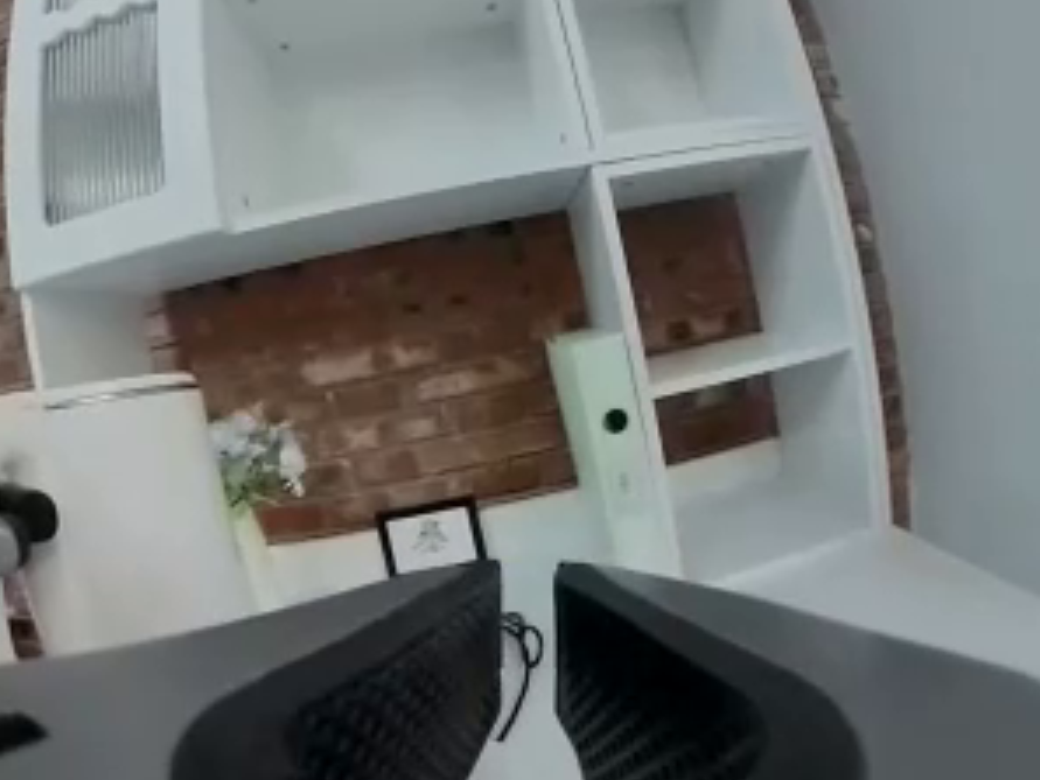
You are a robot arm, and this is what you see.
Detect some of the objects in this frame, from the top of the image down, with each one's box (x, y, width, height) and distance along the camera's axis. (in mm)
1. white box: [546, 332, 130, 242]; 537 mm
2. white flower plant: [210, 409, 98, 105]; 611 mm

